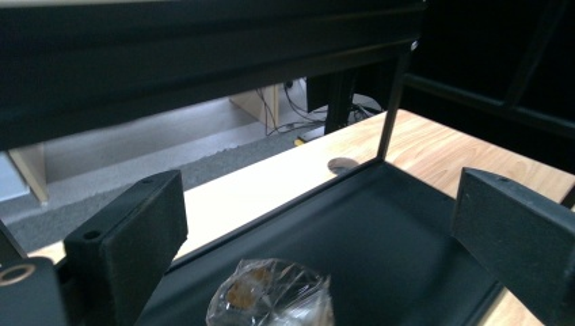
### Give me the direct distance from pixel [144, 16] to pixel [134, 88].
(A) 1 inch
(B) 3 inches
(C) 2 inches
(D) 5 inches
(C)

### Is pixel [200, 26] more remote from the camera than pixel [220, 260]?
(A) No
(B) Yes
(A)

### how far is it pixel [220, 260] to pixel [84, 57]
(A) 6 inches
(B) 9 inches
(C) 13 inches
(B)

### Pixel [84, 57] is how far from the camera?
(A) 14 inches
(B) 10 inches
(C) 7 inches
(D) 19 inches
(C)

